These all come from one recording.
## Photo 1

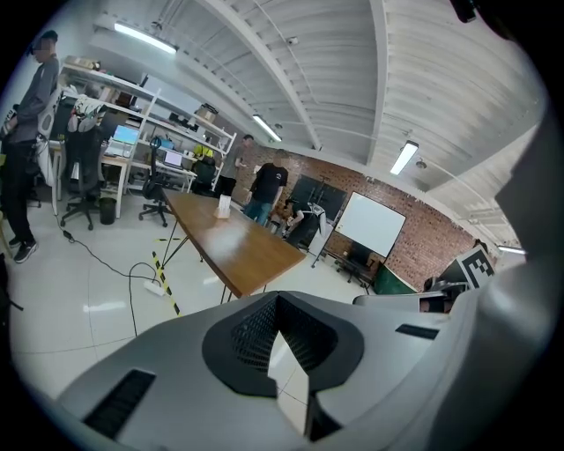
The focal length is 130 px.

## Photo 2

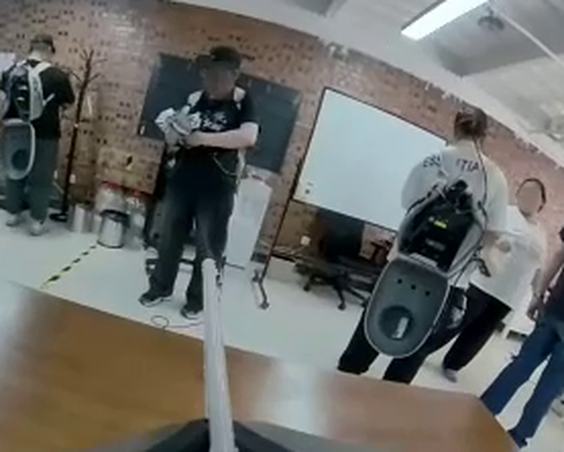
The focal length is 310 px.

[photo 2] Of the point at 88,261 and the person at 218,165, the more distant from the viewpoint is the point at 88,261.
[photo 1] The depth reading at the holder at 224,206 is 81 centimetres.
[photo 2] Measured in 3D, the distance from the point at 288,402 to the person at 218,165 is 140 centimetres.
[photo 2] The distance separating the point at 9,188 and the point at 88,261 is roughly 102 centimetres.
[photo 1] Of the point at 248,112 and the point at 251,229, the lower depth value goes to the point at 251,229.
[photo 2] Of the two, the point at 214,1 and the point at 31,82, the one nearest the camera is the point at 31,82.
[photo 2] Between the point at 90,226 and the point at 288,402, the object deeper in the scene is the point at 90,226.
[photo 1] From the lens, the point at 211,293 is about 104 centimetres away.
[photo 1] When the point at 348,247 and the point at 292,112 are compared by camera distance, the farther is the point at 348,247.
